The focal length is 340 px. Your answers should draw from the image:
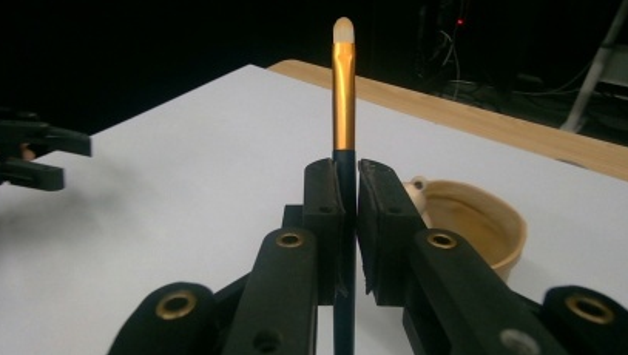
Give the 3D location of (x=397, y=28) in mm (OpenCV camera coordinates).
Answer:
(375, -671, 1496)

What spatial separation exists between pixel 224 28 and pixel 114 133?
792mm

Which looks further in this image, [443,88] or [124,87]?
[443,88]

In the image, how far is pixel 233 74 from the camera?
2.067ft

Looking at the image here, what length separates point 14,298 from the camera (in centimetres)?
29.7

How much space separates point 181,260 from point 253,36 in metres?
1.13

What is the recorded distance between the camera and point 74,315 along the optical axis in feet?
0.91

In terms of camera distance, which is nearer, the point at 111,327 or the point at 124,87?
the point at 111,327

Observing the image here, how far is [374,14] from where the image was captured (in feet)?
4.54

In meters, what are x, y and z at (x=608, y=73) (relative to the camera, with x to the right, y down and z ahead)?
(1.136, -0.402, 1.269)

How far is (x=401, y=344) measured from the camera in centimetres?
22.6

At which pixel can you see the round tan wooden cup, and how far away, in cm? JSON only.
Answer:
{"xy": [485, 223], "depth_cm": 22.8}

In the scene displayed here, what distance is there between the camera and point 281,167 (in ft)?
1.30

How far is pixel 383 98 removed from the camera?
0.54 meters

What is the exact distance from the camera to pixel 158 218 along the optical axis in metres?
0.35

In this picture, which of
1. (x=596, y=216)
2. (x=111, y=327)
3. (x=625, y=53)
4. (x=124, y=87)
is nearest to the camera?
(x=111, y=327)

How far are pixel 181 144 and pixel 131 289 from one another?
226mm

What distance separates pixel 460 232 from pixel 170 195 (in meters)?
0.30
